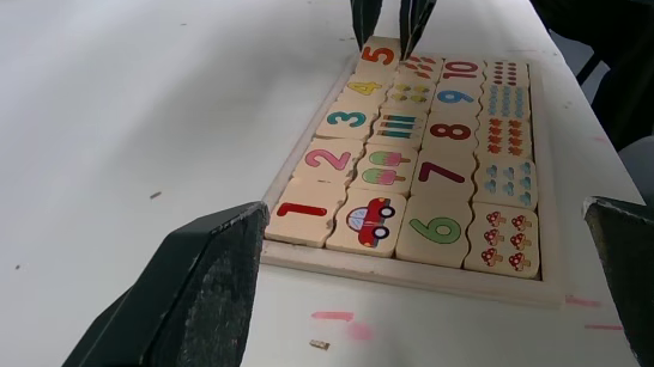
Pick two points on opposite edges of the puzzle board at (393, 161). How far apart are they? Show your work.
Actual span ≈ 12.9 cm
Opposite edges: (296, 146), (552, 186)
Span in the image = √((552 − 296)² + (186 − 146)²) = 259 px
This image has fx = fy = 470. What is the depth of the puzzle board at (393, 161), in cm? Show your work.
Distance from the camera = focal length × actual span / span in the image = 470 × 12.9 / 259 = 23.4 cm
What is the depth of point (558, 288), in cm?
17.5
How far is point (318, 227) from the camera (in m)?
0.196
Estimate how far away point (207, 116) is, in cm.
27.8
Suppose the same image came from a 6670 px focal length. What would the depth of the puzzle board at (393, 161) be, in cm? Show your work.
Distance from the camera = focal length × actual span / span in the image = 6670 × 12.9 / 259 = 332.2 cm
